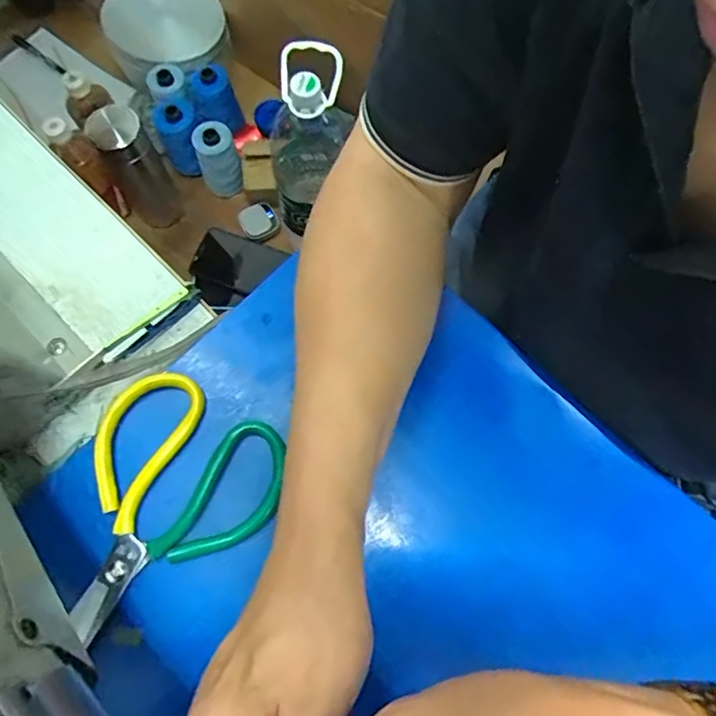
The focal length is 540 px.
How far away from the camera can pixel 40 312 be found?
401 mm

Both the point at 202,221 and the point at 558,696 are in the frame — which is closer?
the point at 558,696

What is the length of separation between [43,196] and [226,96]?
32.0 cm

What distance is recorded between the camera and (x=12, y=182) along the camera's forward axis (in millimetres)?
638

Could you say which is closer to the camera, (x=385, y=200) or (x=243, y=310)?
(x=385, y=200)

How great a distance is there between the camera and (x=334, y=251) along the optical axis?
302 millimetres

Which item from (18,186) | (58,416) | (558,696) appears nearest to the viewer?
(558,696)

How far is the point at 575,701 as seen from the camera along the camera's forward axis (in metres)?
0.170

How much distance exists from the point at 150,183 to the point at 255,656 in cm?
73.9

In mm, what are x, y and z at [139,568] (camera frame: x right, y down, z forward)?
(-134, 129, 328)

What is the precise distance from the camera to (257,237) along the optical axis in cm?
86.3

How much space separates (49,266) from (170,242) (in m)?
0.179

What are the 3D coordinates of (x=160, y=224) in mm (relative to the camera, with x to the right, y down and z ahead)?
(-316, -213, 858)

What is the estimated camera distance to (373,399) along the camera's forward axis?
0.285 metres

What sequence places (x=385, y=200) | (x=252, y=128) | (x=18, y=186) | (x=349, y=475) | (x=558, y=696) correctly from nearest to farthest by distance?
(x=558, y=696) → (x=349, y=475) → (x=385, y=200) → (x=18, y=186) → (x=252, y=128)

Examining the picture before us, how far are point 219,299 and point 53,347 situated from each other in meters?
0.504

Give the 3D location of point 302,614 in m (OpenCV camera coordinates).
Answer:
(-0.023, 0.104, 0.218)

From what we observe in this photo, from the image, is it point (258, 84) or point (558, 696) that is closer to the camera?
point (558, 696)

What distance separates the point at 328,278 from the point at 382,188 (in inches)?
2.32

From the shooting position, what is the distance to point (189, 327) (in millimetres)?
414

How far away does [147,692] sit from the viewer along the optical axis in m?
0.312

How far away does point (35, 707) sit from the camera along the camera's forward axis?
0.190m

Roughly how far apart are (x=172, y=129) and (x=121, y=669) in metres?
0.768
